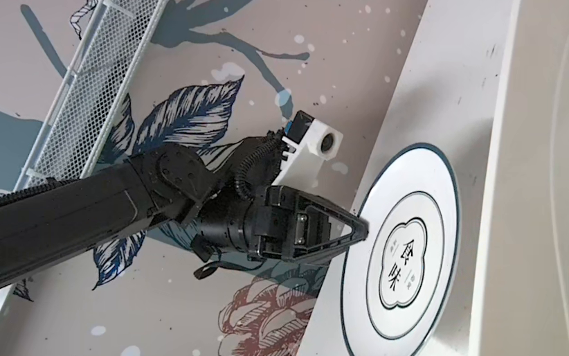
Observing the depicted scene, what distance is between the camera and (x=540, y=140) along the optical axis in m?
0.276

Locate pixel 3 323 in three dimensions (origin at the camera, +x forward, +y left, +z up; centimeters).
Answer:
(68.3, 33.2, -17.6)

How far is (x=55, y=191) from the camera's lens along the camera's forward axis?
1.584 ft

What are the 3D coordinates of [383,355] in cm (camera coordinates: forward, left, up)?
(36.1, -8.0, -13.5)

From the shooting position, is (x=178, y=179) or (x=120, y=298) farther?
(x=120, y=298)

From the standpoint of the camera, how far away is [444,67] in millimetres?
585

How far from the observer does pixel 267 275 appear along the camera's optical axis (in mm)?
751

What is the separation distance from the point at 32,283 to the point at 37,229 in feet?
0.859

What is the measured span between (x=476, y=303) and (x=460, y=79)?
36.5 centimetres

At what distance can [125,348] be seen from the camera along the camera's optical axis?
0.712 m

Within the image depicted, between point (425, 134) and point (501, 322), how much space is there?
14.38 inches

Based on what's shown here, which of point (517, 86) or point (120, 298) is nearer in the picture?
point (517, 86)

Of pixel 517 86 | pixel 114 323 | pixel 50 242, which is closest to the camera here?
pixel 517 86

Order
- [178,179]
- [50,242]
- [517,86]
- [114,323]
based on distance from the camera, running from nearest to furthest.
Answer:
[517,86], [50,242], [178,179], [114,323]

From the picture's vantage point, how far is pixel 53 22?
2.282 ft

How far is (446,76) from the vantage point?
1.874 ft

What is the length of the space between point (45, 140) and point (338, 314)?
40.3cm

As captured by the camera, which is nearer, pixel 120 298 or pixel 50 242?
pixel 50 242

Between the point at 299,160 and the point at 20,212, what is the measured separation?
23.5cm

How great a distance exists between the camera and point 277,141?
530mm

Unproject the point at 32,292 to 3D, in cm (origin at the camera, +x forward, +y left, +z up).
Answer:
(69.1, 30.2, -14.2)

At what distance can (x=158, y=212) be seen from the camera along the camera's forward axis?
1.683ft

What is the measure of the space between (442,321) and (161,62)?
512 mm
